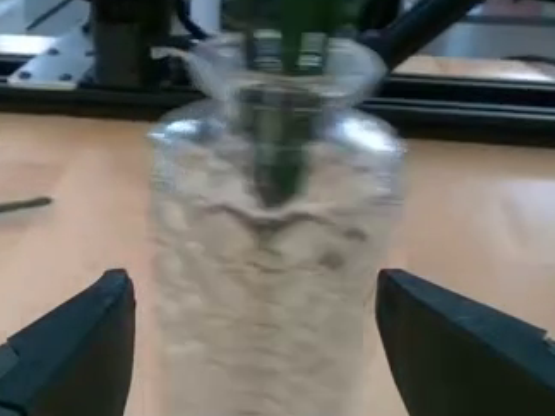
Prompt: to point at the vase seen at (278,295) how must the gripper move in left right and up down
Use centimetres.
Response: Right by 0.4 cm, then up by 0.2 cm

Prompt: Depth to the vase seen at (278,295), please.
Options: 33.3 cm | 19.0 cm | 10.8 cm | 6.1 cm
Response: 10.8 cm

